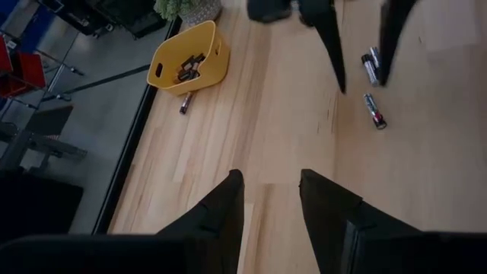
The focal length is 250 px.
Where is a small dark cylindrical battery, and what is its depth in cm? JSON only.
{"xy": [381, 125], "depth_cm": 26.0}
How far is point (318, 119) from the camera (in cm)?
30.5
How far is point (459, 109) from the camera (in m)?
0.23
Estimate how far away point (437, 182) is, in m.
0.22
